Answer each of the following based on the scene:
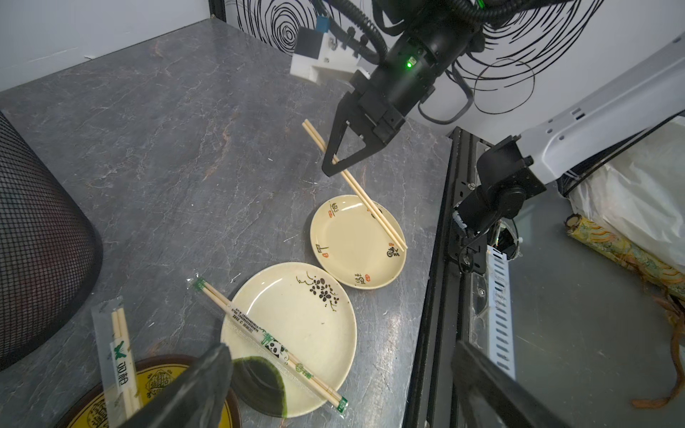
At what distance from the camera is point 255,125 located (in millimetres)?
458

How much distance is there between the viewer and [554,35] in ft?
1.530

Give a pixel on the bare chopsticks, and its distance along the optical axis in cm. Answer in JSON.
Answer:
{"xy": [374, 211], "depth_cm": 34.3}

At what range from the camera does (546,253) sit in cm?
46.7

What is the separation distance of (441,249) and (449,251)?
0.015 m

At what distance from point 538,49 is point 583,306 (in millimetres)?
473

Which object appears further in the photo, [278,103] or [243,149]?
[278,103]

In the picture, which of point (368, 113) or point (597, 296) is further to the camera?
point (597, 296)

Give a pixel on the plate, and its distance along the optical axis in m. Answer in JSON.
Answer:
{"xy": [345, 256], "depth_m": 0.355}

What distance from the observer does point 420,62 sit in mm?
229

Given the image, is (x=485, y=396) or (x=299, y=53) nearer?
(x=485, y=396)

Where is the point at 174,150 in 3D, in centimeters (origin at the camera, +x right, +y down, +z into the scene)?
(-26.5, -9.9, 38.2)

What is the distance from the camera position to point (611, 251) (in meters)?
0.496

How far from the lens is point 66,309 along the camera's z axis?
0.762 ft

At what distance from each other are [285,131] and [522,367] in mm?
524

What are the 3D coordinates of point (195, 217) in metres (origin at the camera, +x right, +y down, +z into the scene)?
(-0.201, 0.001, 0.332)

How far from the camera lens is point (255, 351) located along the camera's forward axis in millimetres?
263

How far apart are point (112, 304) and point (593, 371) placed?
630mm

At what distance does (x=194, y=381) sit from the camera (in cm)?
7.2
